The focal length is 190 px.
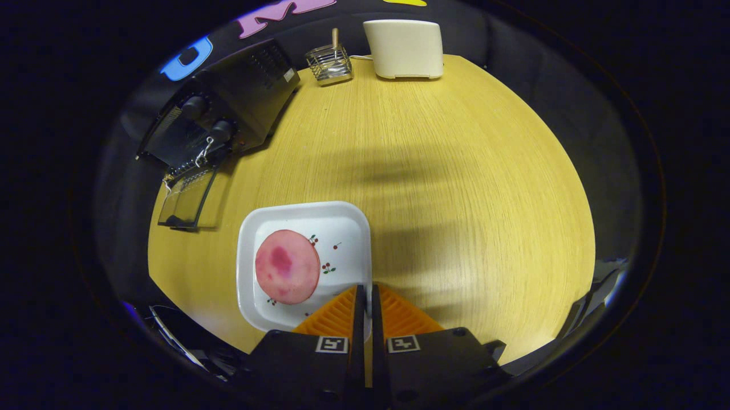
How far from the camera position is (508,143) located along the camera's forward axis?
0.179 m

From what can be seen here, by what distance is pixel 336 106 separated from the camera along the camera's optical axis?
0.840 ft

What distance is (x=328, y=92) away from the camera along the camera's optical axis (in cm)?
28.2

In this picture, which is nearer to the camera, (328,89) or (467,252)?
(467,252)

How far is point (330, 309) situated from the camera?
10.4 cm

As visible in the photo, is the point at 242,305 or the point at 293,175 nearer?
the point at 242,305

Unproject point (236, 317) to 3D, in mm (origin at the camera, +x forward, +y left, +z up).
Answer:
(158, 174, -158)

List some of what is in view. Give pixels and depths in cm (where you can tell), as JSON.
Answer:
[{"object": "tabletop", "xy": [457, 171], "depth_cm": 17.8}, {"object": "wire rack", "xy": [329, 64]}, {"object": "plate", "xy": [342, 228], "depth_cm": 17.5}, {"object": "mottled pink ham slice", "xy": [287, 266], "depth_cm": 16.9}, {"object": "toaster oven", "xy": [228, 108]}]

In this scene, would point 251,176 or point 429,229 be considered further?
point 251,176

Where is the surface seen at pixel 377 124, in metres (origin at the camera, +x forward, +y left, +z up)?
(0.221, -0.011, 0.133)

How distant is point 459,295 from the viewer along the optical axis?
0.444 ft

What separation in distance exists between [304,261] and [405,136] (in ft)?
0.640

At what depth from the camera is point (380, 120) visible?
22.4 cm

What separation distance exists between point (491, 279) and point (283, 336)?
168 millimetres

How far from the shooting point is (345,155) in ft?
0.689

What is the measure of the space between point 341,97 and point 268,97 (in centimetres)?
12.8

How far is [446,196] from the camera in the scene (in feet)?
0.560

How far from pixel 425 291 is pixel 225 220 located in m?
0.275
